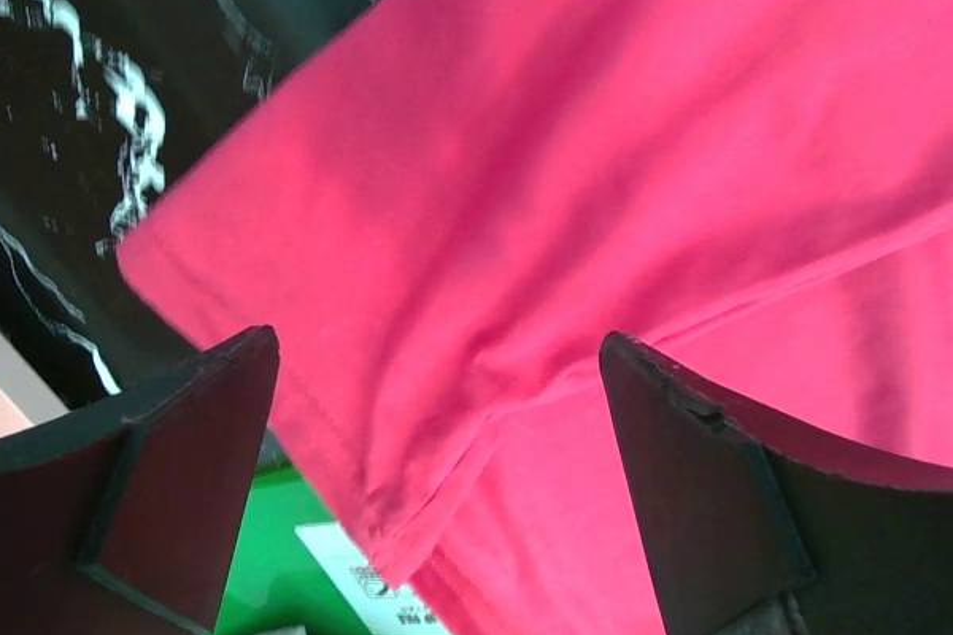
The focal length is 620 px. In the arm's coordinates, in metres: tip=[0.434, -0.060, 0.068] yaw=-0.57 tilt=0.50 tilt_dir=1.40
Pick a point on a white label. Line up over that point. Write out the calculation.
White label: at (354, 572)
Where the gripper would land: (476, 263)
Offset right in the image ~ -0.047 m
Offset up in the image ~ -0.147 m
Image right, in the arm's axes = (cos(yaw), sin(yaw)) = (cos(-0.57), sin(-0.57)) = (0.842, -0.540)
Image up, in the arm's axes = (-sin(yaw), cos(yaw)) = (0.540, 0.842)
Move = offset right * image right + offset up * image up = -0.047 * (0.842, -0.540) + (-0.147) * (0.540, 0.842) = (-0.119, -0.098) m
New position = tip + move = (0.434, -0.060) + (-0.119, -0.098) = (0.315, -0.158) m
Distance to move = sqrt((-0.119)**2 + (-0.098)**2) = 0.154 m
Lined up before the move (within 0.02 m)? 0.154 >= 0.02, so no
